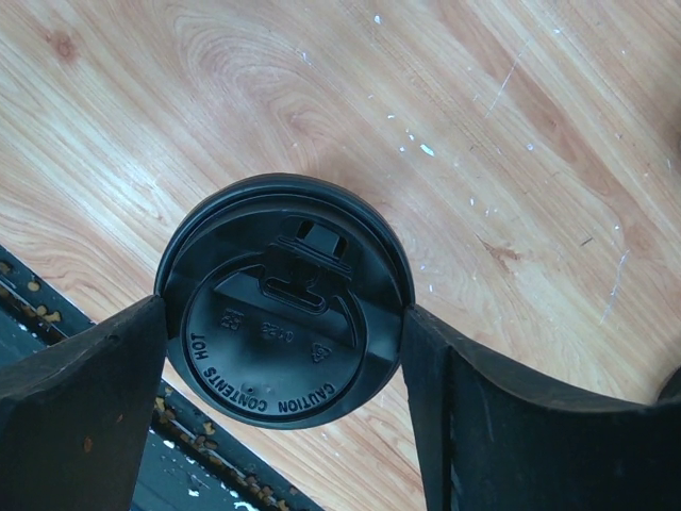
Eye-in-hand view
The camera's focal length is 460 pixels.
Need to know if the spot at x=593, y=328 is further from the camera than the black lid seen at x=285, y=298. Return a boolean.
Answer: True
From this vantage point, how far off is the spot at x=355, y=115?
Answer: 24cm
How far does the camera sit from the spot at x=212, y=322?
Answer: 14cm
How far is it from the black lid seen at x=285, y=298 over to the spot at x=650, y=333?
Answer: 25cm
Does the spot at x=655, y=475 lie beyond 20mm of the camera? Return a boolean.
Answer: True
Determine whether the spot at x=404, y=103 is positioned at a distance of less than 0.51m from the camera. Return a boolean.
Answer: True
